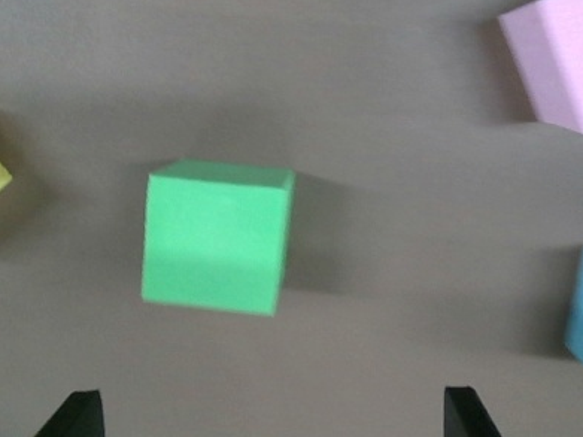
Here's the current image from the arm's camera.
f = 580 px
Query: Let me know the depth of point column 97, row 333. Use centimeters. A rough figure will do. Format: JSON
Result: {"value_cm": 34}
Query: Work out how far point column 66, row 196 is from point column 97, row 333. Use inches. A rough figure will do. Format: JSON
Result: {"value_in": 3}
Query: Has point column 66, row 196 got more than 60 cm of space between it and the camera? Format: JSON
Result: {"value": false}
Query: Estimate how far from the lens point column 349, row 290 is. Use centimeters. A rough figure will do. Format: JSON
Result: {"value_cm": 33}
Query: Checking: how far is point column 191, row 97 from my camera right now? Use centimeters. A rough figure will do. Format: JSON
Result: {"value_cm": 31}
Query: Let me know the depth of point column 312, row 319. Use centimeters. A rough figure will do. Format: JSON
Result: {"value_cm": 33}
